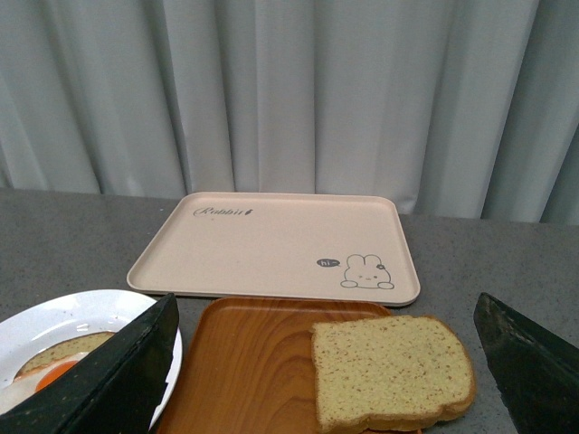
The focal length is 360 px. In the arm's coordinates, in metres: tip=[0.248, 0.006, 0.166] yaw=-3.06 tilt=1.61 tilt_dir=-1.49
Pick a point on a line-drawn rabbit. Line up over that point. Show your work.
Line-drawn rabbit: at (365, 271)
Spot straight below the gripper: below the picture
Gap right in the picture ≈ 0.086 m
Gap up in the picture ≈ 0.325 m
Picture right, in the arm's axes = (cos(yaw), sin(yaw)) = (cos(-3.06), sin(-3.06)) = (-0.997, -0.082)
Picture up, in the arm's axes = (-sin(yaw), cos(yaw)) = (0.082, -0.997)
Move = gap right × picture right + gap up × picture up = 0.086 × (-0.997, -0.082) + 0.325 × (0.082, -0.997) = (-0.059, -0.331) m
Goal = tip + move = (0.248, 0.006) + (-0.059, -0.331) = (0.189, -0.325) m
Length of the move = √((-0.059)² + (-0.331)²) = 0.336 m
Lined up to begin with (within 0.02 m)? 0.336 ≥ 0.02, so no
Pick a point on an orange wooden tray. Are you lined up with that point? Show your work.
Orange wooden tray: at (246, 377)
Spot straight below the gripper: below the picture
Gap right in the picture ≈ -0.059 m
Gap up in the picture ≈ 0.163 m
Picture right, in the arm's axes = (cos(yaw), sin(yaw)) = (cos(-3.06), sin(-3.06)) = (-0.997, -0.082)
Picture up, in the arm's axes = (-sin(yaw), cos(yaw)) = (0.082, -0.997)
Move = gap right × picture right + gap up × picture up = -0.059 × (-0.997, -0.082) + 0.163 × (0.082, -0.997) = (0.072, -0.158) m
Goal = tip + move = (0.248, 0.006) + (0.072, -0.158) = (0.320, -0.152) m
Length of the move = √(0.072² + (-0.158)²) = 0.174 m
Lined up (within 0.02 m)? 0.174 ≥ 0.02, so no
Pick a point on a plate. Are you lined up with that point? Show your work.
Plate: at (87, 312)
Spot straight below the gripper: below the picture
Gap right in the picture ≈ -0.249 m
Gap up in the picture ≈ 0.235 m
Picture right, in the arm's axes = (cos(yaw), sin(yaw)) = (cos(-3.06), sin(-3.06)) = (-0.997, -0.082)
Picture up, in the arm's axes = (-sin(yaw), cos(yaw)) = (0.082, -0.997)
Move = gap right × picture right + gap up × picture up = -0.249 × (-0.997, -0.082) + 0.235 × (0.082, -0.997) = (0.268, -0.214) m
Goal = tip + move = (0.248, 0.006) + (0.268, -0.214) = (0.516, -0.208) m
Length of the move = √(0.268² + (-0.214)²) = 0.343 m
Lined up (within 0.02 m)? 0.343 ≥ 0.02, so no
